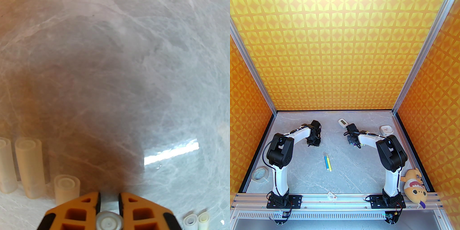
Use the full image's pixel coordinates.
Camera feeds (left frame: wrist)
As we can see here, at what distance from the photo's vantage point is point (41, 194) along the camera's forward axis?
7.6cm

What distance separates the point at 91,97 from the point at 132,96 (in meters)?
0.020

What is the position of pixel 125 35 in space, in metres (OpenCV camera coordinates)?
(0.006, -0.039, 0.066)

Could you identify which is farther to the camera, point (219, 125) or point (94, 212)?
point (219, 125)

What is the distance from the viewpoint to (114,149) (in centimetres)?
8.1

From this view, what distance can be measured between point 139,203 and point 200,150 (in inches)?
2.13

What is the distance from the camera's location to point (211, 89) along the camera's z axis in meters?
0.077

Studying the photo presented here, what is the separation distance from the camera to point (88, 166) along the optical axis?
82mm

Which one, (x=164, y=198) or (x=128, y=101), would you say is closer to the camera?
(x=128, y=101)

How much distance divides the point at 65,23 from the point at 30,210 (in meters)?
0.137

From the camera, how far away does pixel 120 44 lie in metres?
0.067

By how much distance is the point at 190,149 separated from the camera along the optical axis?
0.086 m

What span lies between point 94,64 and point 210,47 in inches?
2.79

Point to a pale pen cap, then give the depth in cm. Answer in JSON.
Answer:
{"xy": [108, 222], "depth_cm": 5.8}

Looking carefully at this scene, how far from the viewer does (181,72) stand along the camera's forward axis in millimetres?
73

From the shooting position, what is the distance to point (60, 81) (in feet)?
0.225

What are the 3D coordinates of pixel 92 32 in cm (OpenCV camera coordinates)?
(-1.0, -4.0, 6.4)
